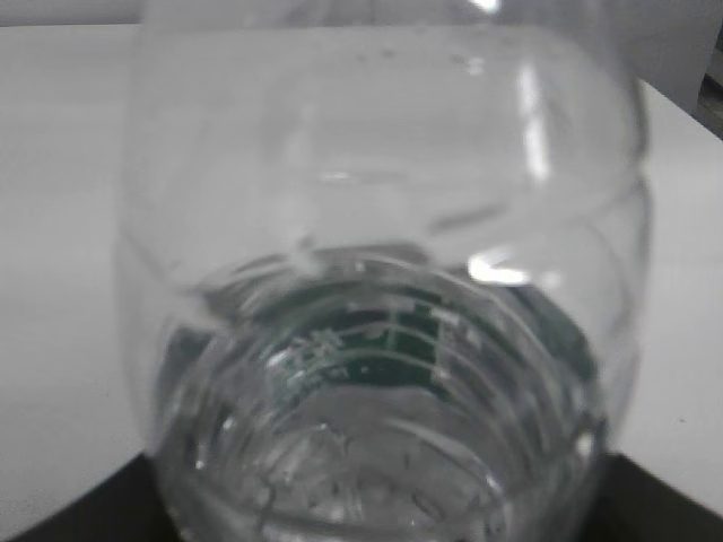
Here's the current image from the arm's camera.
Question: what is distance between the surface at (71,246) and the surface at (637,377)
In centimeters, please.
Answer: approx. 23.4 cm

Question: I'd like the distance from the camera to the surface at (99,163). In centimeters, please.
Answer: approx. 31.2 cm

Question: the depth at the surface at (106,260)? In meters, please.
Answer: approx. 0.242 m

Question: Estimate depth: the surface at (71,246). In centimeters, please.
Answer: approx. 24.9 cm

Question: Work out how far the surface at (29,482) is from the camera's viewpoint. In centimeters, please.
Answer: approx. 15.8 cm

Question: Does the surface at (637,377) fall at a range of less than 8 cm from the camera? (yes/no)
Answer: no

